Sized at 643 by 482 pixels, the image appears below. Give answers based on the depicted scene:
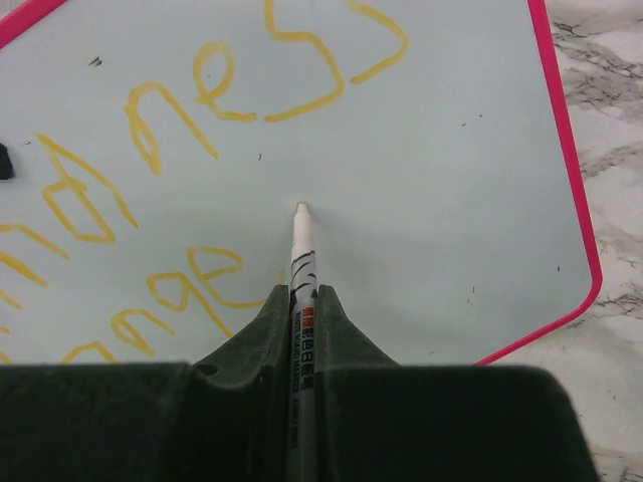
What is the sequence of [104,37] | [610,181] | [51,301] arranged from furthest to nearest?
1. [610,181]
2. [51,301]
3. [104,37]

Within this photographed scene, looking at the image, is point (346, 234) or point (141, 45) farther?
point (346, 234)

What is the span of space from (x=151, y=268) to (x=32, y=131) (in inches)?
2.85

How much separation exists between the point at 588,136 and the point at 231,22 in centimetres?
25.6

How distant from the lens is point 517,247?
0.689 ft

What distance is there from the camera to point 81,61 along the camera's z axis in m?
0.14

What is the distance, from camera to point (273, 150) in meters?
0.17

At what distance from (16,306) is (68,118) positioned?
3.84 inches

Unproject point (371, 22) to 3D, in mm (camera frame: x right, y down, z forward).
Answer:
(18, -84, 149)

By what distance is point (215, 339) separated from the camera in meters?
0.21

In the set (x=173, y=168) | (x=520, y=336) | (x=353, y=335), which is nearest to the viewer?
(x=353, y=335)

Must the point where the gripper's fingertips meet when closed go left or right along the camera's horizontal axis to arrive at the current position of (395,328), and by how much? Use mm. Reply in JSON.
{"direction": "right", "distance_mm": 47}

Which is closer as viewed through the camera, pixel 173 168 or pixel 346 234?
pixel 173 168

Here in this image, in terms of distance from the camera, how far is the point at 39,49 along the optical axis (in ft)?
0.45

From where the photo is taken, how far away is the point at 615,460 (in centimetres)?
25.3

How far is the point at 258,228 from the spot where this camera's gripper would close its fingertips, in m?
0.05

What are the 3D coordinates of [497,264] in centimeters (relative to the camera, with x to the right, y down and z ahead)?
(9.4, 1.2, 21.4)

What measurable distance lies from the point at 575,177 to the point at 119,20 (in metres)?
0.21

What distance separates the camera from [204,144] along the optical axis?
16.2cm

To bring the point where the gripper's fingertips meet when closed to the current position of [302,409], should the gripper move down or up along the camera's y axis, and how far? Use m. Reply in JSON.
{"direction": "down", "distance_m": 0.020}

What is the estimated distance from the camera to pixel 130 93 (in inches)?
5.87

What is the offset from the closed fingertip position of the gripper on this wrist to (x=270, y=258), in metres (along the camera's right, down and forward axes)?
(-0.020, -0.012, 0.043)

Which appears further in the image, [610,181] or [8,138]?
[610,181]

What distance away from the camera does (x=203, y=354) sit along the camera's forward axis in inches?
8.47

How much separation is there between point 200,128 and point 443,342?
18.0 centimetres

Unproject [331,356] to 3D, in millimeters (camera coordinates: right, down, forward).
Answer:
(1, 24, 84)

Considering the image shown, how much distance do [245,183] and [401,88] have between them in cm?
7.7
